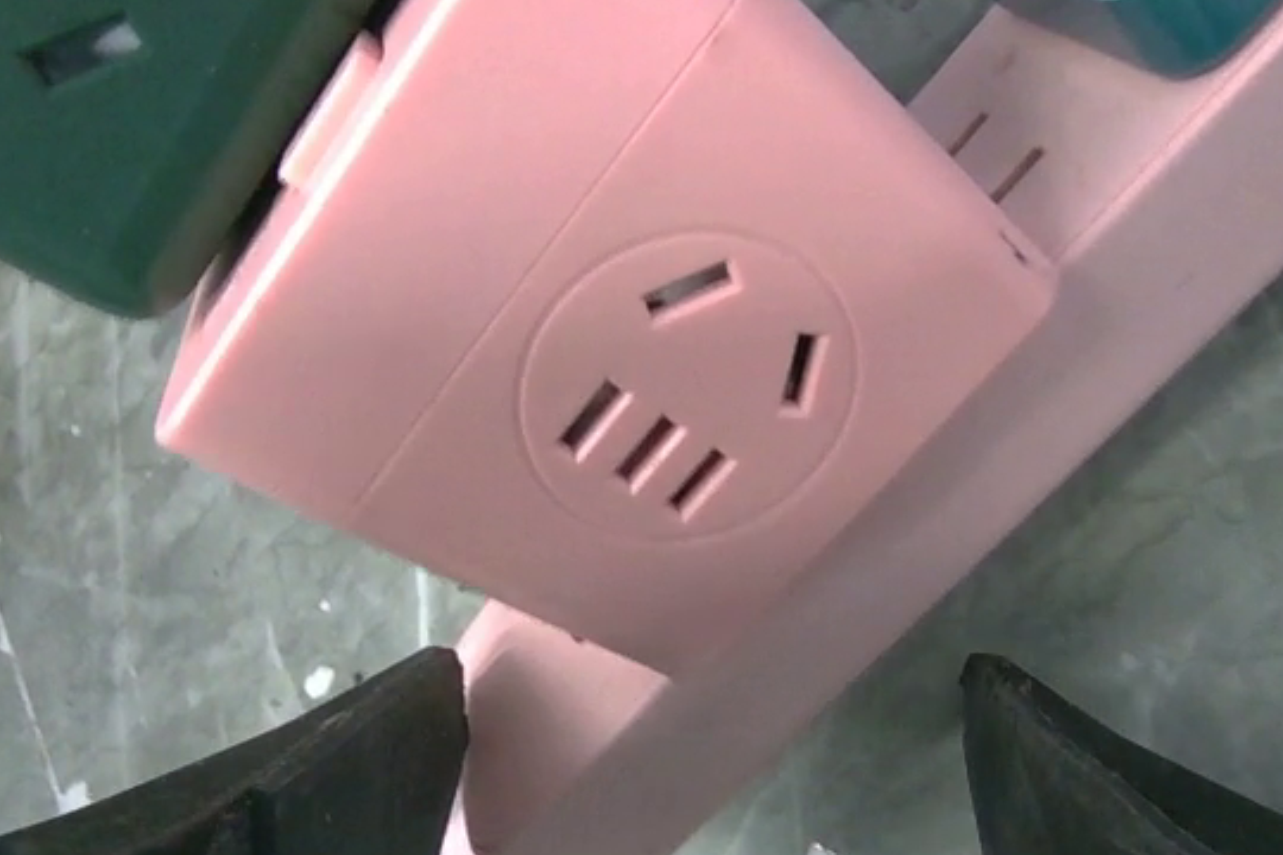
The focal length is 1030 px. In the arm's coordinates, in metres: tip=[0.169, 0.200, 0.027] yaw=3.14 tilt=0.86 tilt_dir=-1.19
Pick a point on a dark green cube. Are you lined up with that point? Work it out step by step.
Dark green cube: at (34, 98)
Spot straight below the gripper: (710, 673)
Offset right in the picture: about -0.015 m
Offset up in the picture: about 0.057 m
Picture right, in the arm's axes = (cos(yaw), sin(yaw)) = (cos(3.14), sin(3.14)) = (-1.000, 0.002)
Picture up, in the arm's axes = (-sin(yaw), cos(yaw)) = (-0.002, -1.000)
Move = offset right * picture right + offset up * picture up = -0.015 * (-1.000, 0.002) + 0.057 * (-0.002, -1.000) = (0.015, -0.057) m
Target = tip + move = (0.169, 0.200) + (0.015, -0.057) = (0.184, 0.143) m
Distance to move = sqrt(0.015^2 + (-0.057)^2) = 0.059 m
Lined up (within 0.02 m)? 0.059 >= 0.02, so no
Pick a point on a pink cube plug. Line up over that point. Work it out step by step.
Pink cube plug: at (640, 359)
Spot straight below the gripper: (710, 673)
Offset right in the picture: about 0.019 m (measured parallel to the ground, though from here the point appears left of the landing spot)
Offset up in the picture: about 0.039 m
Picture right, in the arm's axes = (cos(yaw), sin(yaw)) = (cos(3.14), sin(3.14)) = (-1.000, 0.002)
Picture up, in the arm's axes = (-sin(yaw), cos(yaw)) = (-0.002, -1.000)
Move = offset right * picture right + offset up * picture up = 0.019 * (-1.000, 0.002) + 0.039 * (-0.002, -1.000) = (-0.019, -0.039) m
Target = tip + move = (0.169, 0.200) + (-0.019, -0.039) = (0.150, 0.161) m
Distance to move = sqrt((-0.019)^2 + (-0.039)^2) = 0.043 m
Lined up before moving (within 0.02 m)? 0.043 >= 0.02, so no
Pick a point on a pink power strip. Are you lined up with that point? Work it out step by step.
Pink power strip: at (1153, 241)
Spot straight below the gripper: (710, 673)
Offset right in the picture: about 0.059 m
Offset up in the picture: about 0.053 m
Picture right, in the arm's axes = (cos(yaw), sin(yaw)) = (cos(3.14), sin(3.14)) = (-1.000, 0.002)
Picture up, in the arm's axes = (-sin(yaw), cos(yaw)) = (-0.002, -1.000)
Move = offset right * picture right + offset up * picture up = 0.059 * (-1.000, 0.002) + 0.053 * (-0.002, -1.000) = (-0.059, -0.053) m
Target = tip + move = (0.169, 0.200) + (-0.059, -0.053) = (0.110, 0.147) m
Distance to move = sqrt((-0.059)^2 + (-0.053)^2) = 0.079 m
Lined up (within 0.02 m)? 0.079 >= 0.02, so no
